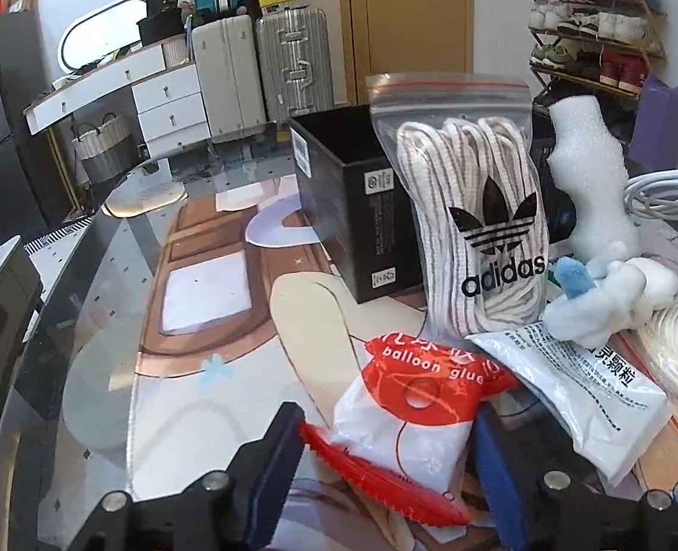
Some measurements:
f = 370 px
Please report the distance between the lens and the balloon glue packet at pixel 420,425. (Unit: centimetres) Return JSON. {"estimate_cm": 9.5}
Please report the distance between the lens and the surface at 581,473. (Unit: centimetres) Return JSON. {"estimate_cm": 9.8}
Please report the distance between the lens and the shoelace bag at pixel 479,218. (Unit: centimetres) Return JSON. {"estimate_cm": 13.1}
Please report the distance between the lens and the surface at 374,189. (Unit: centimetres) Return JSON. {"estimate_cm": 14.4}
